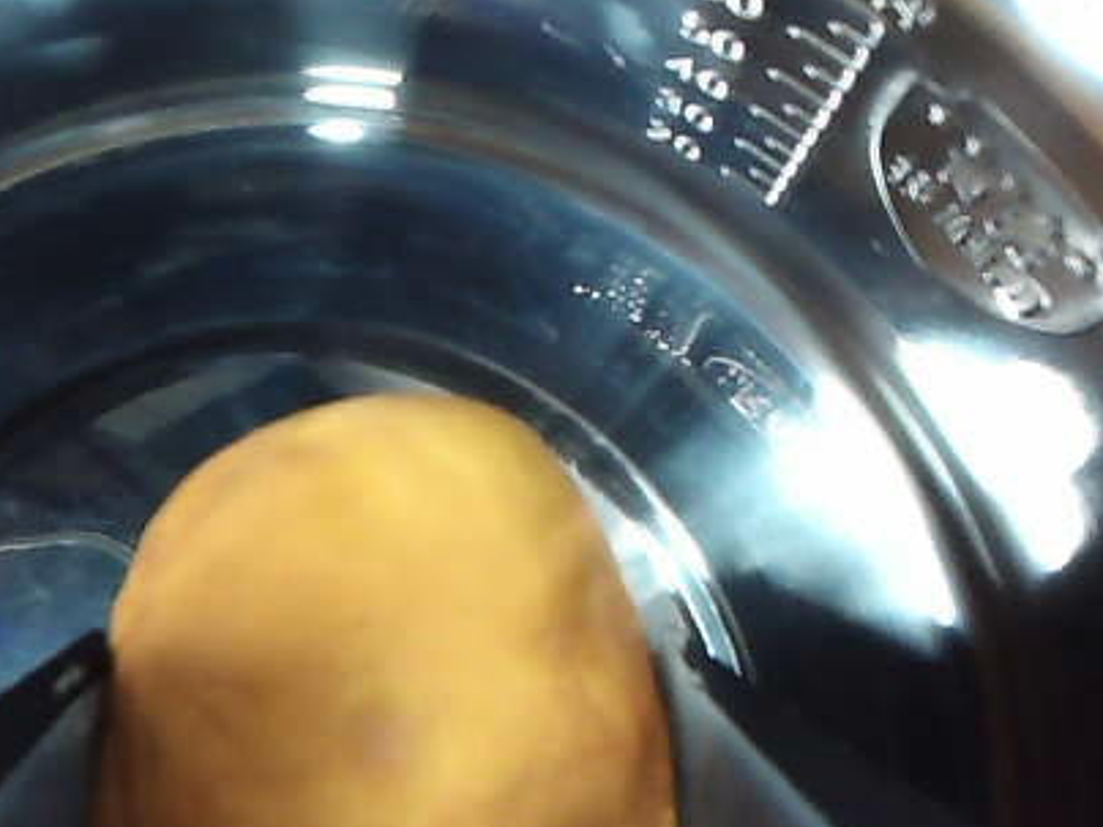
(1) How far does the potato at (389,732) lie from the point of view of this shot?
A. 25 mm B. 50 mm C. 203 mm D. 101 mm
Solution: D
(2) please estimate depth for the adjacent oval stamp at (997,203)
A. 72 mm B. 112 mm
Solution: B
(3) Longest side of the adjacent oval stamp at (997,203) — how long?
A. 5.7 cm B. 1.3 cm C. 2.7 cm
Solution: C
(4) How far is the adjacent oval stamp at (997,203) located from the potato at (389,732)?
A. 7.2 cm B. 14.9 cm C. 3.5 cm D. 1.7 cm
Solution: A
